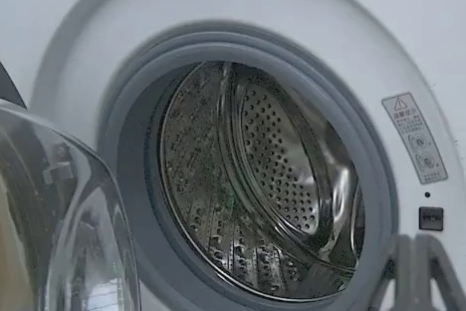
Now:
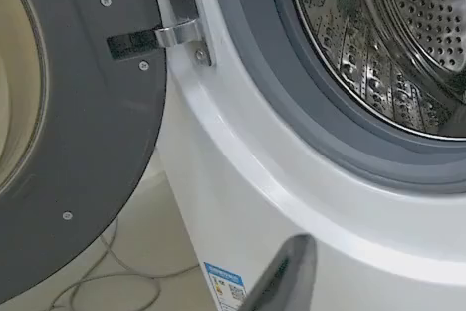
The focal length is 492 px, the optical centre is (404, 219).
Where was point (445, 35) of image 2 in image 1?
[299, 206]
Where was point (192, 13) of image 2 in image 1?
hidden
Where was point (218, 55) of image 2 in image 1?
[102, 248]
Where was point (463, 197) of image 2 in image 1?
out of view
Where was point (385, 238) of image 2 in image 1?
out of view
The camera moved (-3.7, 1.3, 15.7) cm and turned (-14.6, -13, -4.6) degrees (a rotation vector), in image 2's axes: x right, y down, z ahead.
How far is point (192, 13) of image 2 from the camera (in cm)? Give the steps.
Same point in image 1: hidden, so can't triangulate
Estimated depth ≈ 43.5 cm
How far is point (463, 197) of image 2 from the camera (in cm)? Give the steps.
Same point in image 1: out of view, so can't triangulate
Estimated depth ≈ 39.9 cm
